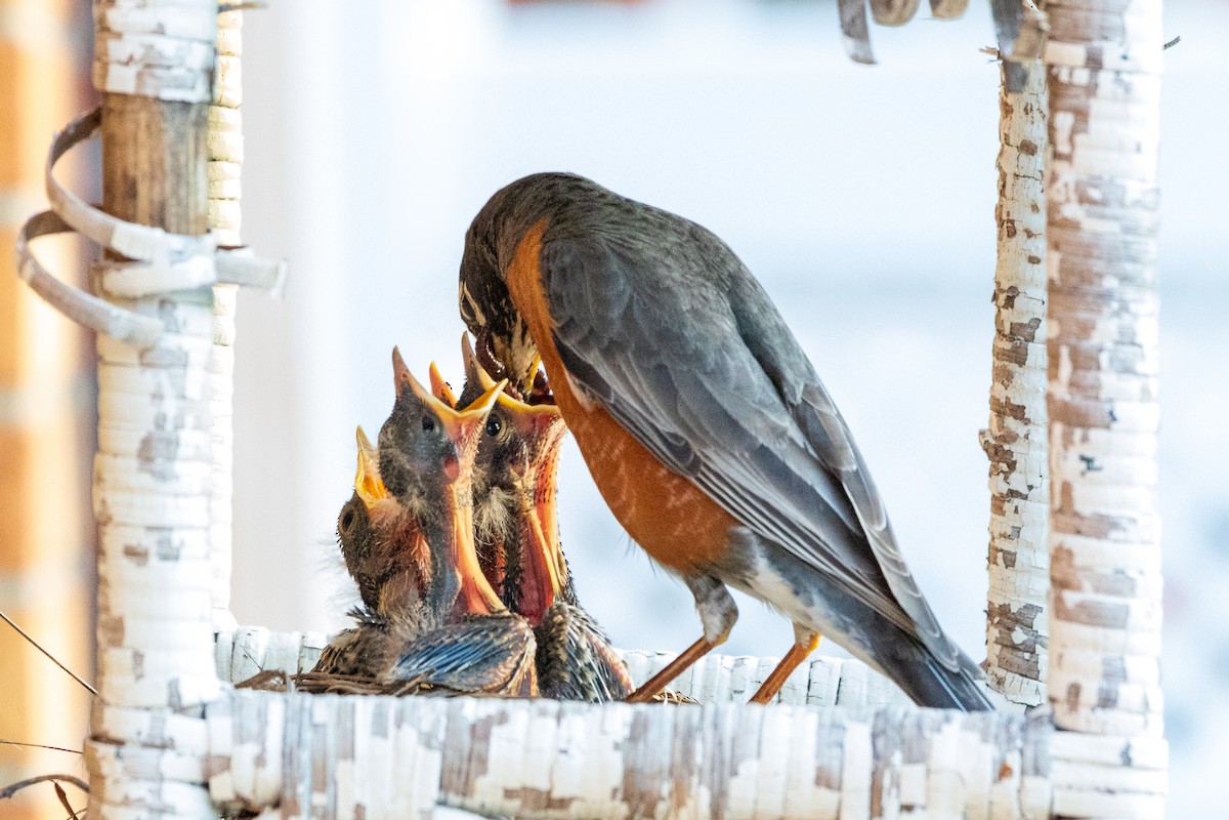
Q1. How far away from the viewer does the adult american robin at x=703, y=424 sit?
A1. The depth is 24.4 inches.

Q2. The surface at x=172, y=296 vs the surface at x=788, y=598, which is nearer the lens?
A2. It's the surface at x=172, y=296.

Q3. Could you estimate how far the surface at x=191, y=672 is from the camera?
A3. About 19.4 inches.

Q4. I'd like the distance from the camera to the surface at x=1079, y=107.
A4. Depth: 19.3 inches.

